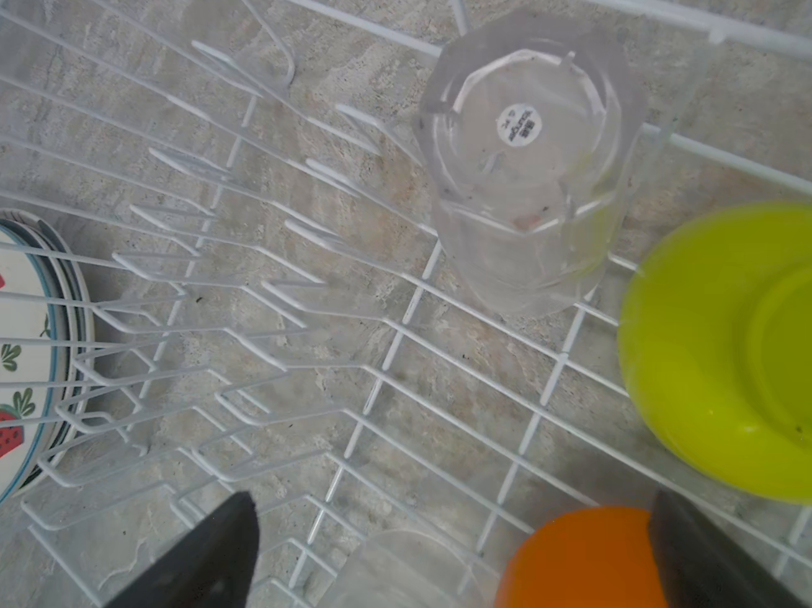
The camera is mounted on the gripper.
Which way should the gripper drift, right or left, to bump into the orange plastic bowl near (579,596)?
Right
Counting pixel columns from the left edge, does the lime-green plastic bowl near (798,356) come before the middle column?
No
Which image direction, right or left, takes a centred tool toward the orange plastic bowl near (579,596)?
Right
